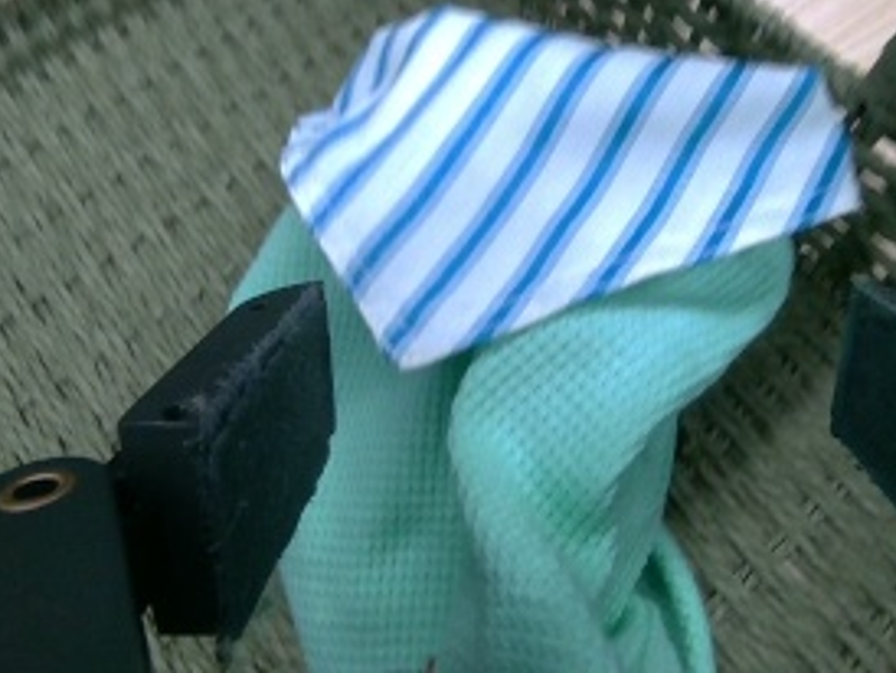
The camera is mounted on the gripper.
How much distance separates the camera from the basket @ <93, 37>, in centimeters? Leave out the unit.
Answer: 23.8
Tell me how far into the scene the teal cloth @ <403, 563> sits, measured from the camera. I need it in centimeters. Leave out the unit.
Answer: 14.1
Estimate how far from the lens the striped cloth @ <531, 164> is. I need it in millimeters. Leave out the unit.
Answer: 144
